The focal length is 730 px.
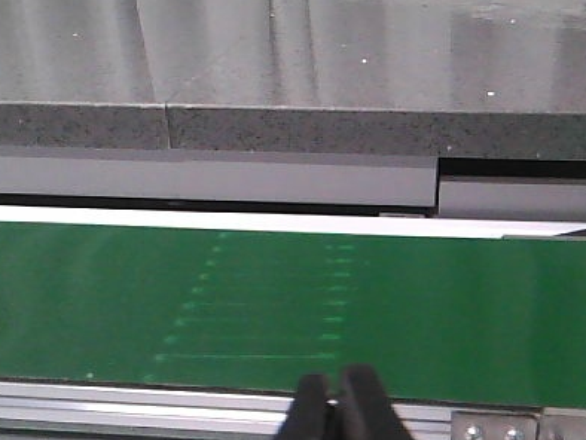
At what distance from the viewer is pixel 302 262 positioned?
1.319 feet

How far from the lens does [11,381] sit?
12.66 inches

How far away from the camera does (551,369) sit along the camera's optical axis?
30.8 centimetres

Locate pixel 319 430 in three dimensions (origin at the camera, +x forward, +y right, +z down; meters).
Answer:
(0.092, 0.003, 0.026)

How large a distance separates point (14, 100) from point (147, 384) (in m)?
0.39

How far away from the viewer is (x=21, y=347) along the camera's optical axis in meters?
0.34

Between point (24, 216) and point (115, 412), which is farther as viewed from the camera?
point (24, 216)

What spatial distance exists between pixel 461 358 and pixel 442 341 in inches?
0.59

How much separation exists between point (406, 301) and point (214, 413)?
0.367ft

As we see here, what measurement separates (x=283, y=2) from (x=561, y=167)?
59.2cm

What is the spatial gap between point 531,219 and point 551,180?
0.04 meters

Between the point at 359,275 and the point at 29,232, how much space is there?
204 millimetres

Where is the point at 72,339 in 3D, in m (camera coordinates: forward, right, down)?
(0.344, -0.102, 0.055)

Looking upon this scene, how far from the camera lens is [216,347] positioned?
0.34m

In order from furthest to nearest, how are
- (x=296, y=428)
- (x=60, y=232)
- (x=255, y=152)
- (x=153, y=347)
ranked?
(x=255, y=152) > (x=60, y=232) > (x=153, y=347) > (x=296, y=428)

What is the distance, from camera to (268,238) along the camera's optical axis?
0.43 metres

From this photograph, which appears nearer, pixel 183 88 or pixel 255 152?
pixel 255 152

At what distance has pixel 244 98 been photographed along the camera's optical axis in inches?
24.03

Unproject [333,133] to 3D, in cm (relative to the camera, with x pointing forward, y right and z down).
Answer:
(58.2, 3.3, -6.9)

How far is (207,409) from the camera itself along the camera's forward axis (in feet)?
1.02

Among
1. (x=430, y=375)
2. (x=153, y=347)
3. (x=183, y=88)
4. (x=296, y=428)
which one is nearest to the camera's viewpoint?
(x=296, y=428)

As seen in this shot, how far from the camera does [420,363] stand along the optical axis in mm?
316

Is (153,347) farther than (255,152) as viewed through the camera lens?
No
